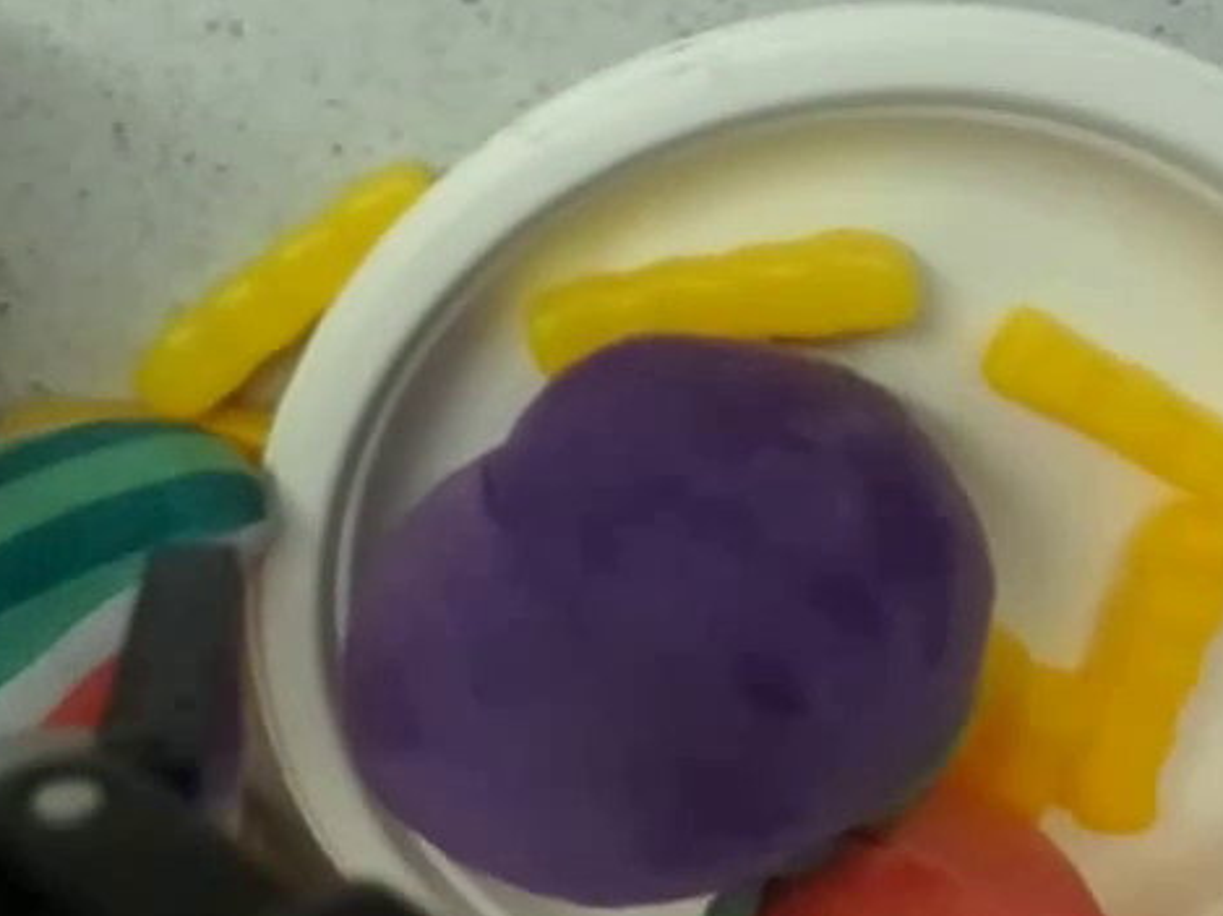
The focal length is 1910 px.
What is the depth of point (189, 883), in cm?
10.7
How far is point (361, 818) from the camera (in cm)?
29.1
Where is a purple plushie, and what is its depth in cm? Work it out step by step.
Location: (668, 609)
Opposite edges: (439, 847), (915, 425)
Apparent span = √((915 - 439)² + (847 - 425)²) = 636 px
Real span ≈ 8.3 cm
Depth = focal length × real span / apparent span = 1910 × 8.3 / 636 = 24.9 cm
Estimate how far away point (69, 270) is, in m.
0.281
